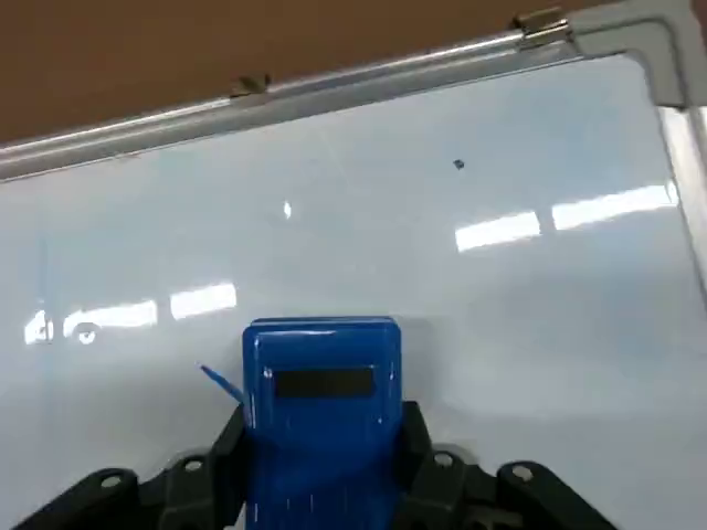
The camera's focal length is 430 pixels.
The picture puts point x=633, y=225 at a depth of 16.0 centimetres.
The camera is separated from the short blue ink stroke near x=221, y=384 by 17.4 centimetres.
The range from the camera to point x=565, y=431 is 15.8 centimetres.
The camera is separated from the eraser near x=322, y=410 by 13.1 centimetres.
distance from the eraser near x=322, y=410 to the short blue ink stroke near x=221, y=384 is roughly 6.1 centimetres
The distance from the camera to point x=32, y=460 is 18.1 centimetres.
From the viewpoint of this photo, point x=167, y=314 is 17.9 centimetres away.
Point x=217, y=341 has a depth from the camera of 17.6 centimetres.
